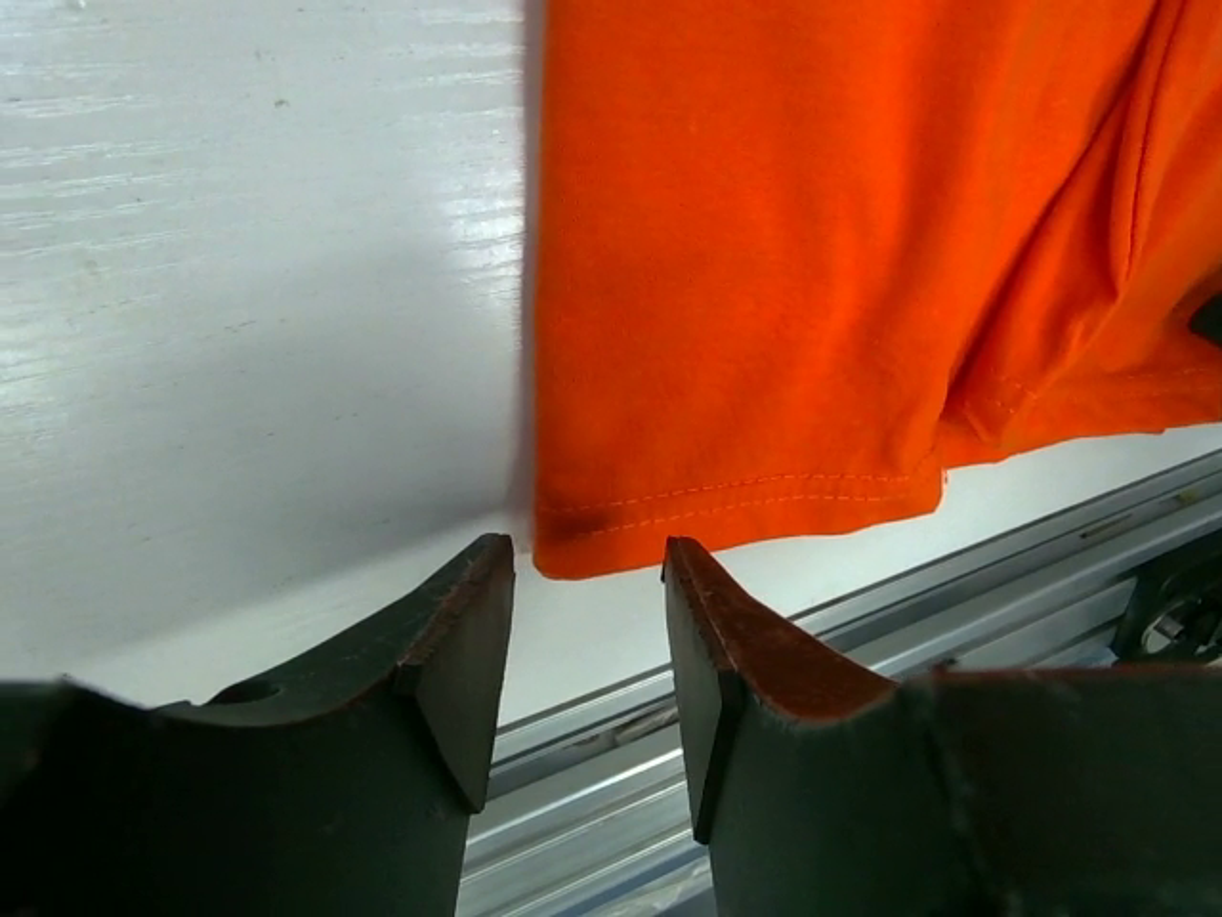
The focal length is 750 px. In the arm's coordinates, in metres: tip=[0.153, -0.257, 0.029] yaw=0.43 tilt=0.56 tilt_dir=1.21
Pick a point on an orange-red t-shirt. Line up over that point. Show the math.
Orange-red t-shirt: pixel (802, 287)
Going straight down, the gripper lands at: (557, 509)
Offset right in the image ≈ 0.058 m
Offset up in the image ≈ 0.043 m
Image right, in the arm's axes = (cos(yaw), sin(yaw)) = (cos(0.43), sin(0.43)) = (0.909, 0.417)
Image up, in the arm's axes = (-sin(yaw), cos(yaw)) = (-0.417, 0.909)
Move = offset right * image right + offset up * image up = 0.058 * (0.909, 0.417) + 0.043 * (-0.417, 0.909) = (0.035, 0.063) m
New position = tip + move = (0.153, -0.257) + (0.035, 0.063) = (0.188, -0.194) m
Distance to move = sqrt(0.035^2 + 0.063^2) = 0.072 m
Lined up before moving (within 0.02 m)? 0.072 >= 0.02, so no
